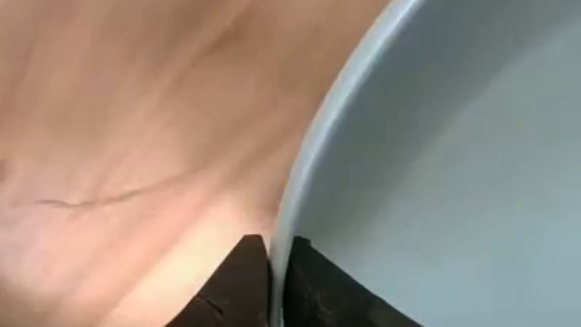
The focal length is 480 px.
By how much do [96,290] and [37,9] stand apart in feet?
0.243

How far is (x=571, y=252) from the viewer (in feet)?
0.444

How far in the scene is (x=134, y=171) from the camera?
109 mm

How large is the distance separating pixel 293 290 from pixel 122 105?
0.177ft

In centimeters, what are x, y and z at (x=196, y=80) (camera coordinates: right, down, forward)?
(-2.0, -1.8, 10.1)

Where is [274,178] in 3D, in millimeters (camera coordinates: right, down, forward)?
(-4, 4, 114)

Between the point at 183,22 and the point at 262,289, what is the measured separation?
0.179ft

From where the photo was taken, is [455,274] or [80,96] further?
[455,274]

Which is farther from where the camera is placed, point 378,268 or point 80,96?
point 378,268

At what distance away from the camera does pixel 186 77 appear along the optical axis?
3.95 inches

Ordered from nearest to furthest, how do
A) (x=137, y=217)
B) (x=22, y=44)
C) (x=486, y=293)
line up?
1. (x=22, y=44)
2. (x=137, y=217)
3. (x=486, y=293)

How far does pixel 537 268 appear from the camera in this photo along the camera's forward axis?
0.136m

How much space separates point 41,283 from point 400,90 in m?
0.103

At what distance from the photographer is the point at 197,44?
97 millimetres

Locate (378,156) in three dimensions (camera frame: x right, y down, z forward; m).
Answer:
(0.019, -0.001, 0.108)

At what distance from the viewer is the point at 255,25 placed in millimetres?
97

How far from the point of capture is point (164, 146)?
107mm

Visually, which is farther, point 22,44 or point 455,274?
point 455,274

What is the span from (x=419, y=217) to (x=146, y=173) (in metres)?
0.067

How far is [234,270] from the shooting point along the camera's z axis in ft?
0.277

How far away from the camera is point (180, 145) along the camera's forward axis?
0.107 metres

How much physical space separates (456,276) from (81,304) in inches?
4.04

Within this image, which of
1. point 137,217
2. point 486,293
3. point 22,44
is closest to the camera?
point 22,44
